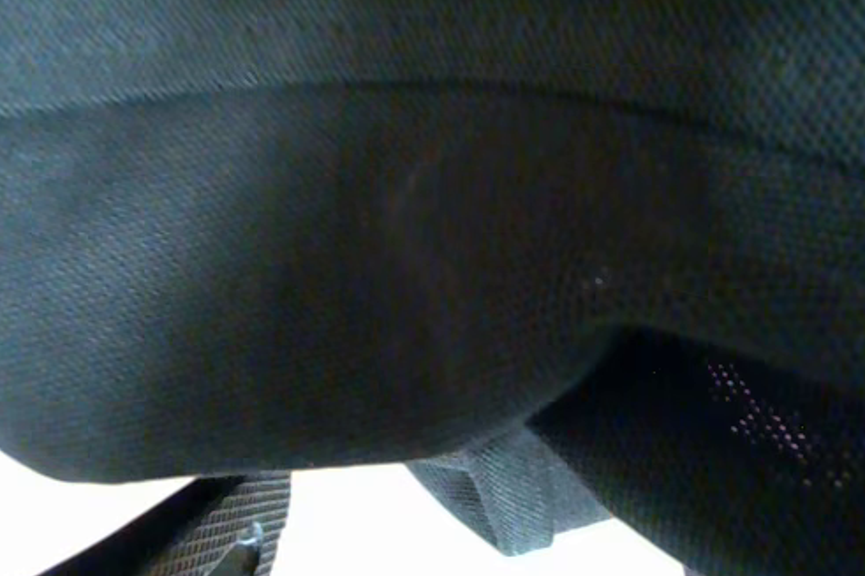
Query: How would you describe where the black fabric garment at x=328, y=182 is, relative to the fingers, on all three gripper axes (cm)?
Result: left: 1.5, up: 5.4, back: 1.3
